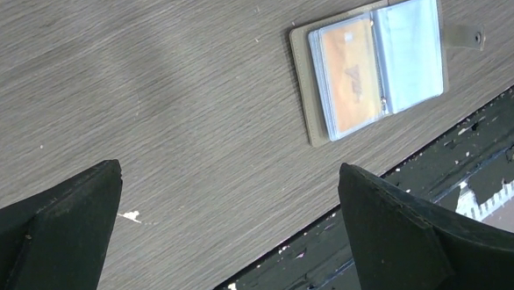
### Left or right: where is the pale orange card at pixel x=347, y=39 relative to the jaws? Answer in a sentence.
The side of the gripper that the pale orange card is on is the right.

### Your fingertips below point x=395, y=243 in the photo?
No.

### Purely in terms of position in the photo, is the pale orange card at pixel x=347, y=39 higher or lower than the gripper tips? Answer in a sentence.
The pale orange card at pixel x=347, y=39 is higher in the photo.

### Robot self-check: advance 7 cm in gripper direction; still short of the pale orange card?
Yes

